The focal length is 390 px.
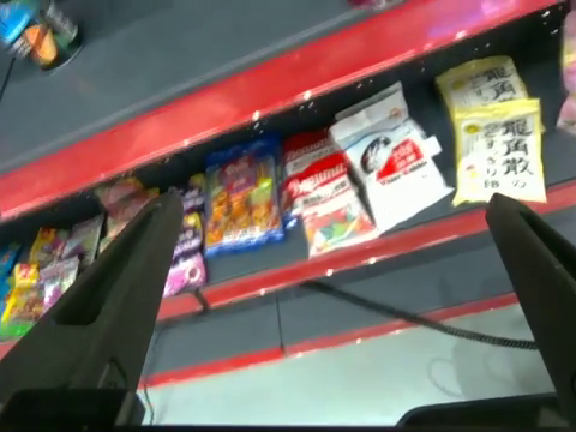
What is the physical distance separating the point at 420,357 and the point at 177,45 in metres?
0.915

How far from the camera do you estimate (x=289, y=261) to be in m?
0.702

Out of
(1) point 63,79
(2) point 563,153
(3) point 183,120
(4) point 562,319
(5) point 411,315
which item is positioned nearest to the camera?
(4) point 562,319

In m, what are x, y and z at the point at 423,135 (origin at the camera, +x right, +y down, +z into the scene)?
(0.243, -0.145, 0.698)

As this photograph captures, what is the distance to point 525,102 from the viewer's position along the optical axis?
64.2 centimetres

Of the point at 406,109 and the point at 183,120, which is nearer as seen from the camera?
the point at 183,120

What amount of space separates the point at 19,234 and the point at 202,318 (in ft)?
1.699

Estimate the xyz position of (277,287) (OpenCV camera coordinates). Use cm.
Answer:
(-1.7, 13.2, 72.6)

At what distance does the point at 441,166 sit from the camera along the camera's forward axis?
0.664 metres

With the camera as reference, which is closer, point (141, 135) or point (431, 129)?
point (141, 135)

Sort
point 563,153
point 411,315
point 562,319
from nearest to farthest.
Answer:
1. point 562,319
2. point 563,153
3. point 411,315

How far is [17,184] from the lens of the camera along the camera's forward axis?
394mm

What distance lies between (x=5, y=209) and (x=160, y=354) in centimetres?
88.0

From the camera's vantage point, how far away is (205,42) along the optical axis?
0.359m

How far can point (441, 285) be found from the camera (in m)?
0.970

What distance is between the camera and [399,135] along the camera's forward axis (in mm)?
673

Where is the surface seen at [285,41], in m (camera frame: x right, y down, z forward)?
(-0.002, -0.137, 0.313)

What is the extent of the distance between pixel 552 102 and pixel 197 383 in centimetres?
112.3

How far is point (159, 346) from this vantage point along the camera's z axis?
3.909ft

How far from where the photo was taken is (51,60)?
17.62 inches

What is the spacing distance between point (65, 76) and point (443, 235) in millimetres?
571

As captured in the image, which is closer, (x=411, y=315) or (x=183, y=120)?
(x=183, y=120)

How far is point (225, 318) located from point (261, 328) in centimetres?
11.9
